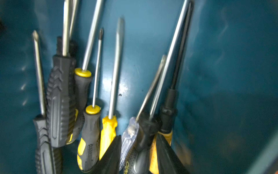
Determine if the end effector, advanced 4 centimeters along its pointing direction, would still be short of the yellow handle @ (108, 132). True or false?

False.

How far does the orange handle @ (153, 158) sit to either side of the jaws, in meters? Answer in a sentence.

Measured sideways from the fingers, the position of the orange handle @ (153, 158) is 0.016 meters to the right.

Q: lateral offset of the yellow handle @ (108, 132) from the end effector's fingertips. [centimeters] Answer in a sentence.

To be in line with the yellow handle @ (108, 132), the fingertips should slide 3.5 centimeters to the left.

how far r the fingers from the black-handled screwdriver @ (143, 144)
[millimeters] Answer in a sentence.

The Euclidean distance from the gripper fingertips to the black-handled screwdriver @ (143, 144) is 9 millimeters.

